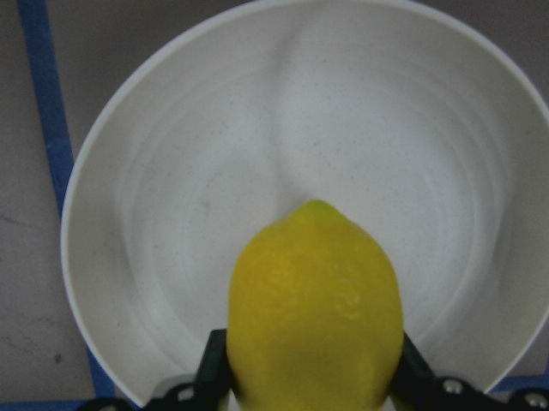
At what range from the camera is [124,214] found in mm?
161

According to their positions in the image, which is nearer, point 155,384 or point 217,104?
point 217,104

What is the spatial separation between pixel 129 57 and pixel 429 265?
15.4 cm

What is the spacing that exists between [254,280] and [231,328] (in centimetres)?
1.9

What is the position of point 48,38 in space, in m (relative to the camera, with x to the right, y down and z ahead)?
(-0.084, -0.062, 0.147)

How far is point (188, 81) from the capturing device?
142mm

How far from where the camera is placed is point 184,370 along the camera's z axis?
0.184 meters

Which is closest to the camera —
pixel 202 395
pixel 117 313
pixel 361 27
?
pixel 202 395

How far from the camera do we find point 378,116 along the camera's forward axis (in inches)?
6.28

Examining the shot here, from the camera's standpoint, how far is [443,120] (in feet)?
0.519

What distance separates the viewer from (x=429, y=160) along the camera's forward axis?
0.166 metres

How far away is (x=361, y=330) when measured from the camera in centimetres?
11.9

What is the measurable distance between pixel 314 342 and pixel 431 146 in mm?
95

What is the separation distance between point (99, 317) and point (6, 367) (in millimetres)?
75

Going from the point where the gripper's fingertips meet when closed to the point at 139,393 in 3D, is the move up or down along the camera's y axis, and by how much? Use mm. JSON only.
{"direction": "down", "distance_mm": 23}

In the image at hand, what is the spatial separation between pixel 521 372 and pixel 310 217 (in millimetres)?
165

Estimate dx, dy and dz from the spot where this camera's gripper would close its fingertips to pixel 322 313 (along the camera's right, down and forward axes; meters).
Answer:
(0.002, -0.026, -0.042)

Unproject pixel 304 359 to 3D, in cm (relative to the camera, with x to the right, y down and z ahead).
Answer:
(0.8, 4.6, 11.9)

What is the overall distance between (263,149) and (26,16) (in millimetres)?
99

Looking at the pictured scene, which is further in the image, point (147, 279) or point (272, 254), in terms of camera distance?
point (147, 279)

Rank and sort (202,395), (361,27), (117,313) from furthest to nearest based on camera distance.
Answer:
(117,313), (361,27), (202,395)

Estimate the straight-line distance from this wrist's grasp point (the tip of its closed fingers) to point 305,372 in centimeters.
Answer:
4.1

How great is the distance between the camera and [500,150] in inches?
6.22

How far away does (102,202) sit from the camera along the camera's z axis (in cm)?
15.2

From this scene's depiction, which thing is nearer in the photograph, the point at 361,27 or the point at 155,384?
the point at 361,27

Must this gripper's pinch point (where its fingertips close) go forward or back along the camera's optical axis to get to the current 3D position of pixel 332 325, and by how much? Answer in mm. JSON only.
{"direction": "back", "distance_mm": 42}

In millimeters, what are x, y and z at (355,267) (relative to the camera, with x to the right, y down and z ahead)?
(25, 19, 124)
